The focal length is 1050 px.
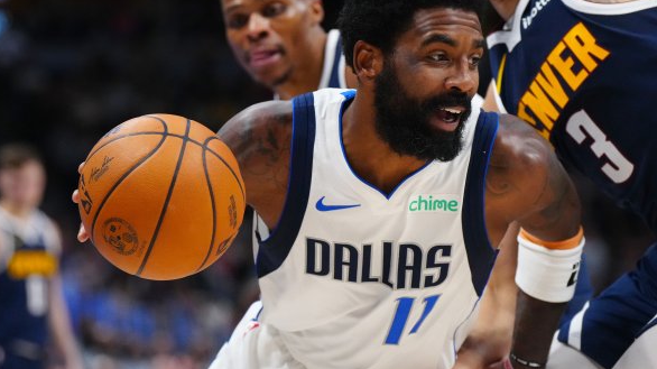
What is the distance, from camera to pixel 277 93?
5.05 meters

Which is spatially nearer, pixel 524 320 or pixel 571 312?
pixel 524 320

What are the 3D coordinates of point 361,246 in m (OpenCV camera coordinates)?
(0.10, 0.18, 3.03)

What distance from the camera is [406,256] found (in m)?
3.03

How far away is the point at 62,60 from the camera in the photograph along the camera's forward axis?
17397mm

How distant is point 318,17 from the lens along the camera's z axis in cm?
502

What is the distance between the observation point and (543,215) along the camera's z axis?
316cm

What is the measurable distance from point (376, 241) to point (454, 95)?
484 millimetres

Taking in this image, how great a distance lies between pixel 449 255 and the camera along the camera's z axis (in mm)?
3046

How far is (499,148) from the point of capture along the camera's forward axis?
9.91 feet

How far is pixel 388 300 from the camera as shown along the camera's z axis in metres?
3.06

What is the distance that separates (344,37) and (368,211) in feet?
1.79

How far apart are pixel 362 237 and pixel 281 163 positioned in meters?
0.32

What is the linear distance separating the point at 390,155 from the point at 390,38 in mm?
333

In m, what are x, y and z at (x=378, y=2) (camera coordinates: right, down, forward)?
(0.14, -0.52, 3.02)

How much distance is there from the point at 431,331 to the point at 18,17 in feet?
53.8

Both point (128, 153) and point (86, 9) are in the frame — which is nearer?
point (128, 153)

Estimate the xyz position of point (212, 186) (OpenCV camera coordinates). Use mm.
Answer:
(-297, 6, 2683)

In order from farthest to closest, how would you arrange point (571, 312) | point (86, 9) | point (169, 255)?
point (86, 9) > point (571, 312) > point (169, 255)

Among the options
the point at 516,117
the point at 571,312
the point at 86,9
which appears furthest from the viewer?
the point at 86,9

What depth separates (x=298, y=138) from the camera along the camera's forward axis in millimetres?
2981

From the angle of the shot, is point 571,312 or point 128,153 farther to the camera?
point 571,312

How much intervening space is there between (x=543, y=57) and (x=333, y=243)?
0.93 m
